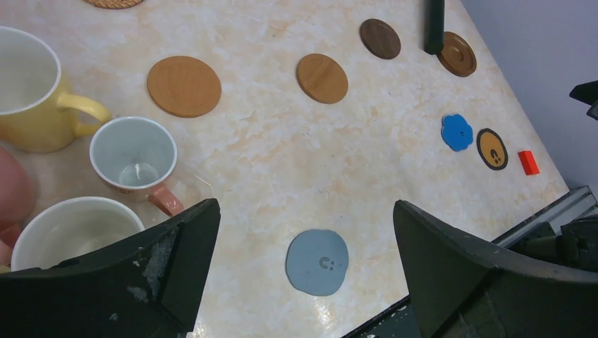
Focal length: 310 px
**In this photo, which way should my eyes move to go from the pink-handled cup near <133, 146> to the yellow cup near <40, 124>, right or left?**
left

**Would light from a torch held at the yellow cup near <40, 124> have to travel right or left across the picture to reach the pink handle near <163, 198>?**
right

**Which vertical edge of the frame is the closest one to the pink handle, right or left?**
left

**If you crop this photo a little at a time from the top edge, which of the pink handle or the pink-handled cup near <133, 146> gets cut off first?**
the pink-handled cup

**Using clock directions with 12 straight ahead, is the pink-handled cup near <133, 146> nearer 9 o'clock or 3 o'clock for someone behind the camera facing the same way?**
9 o'clock

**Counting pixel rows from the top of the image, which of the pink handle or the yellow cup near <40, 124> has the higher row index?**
the pink handle

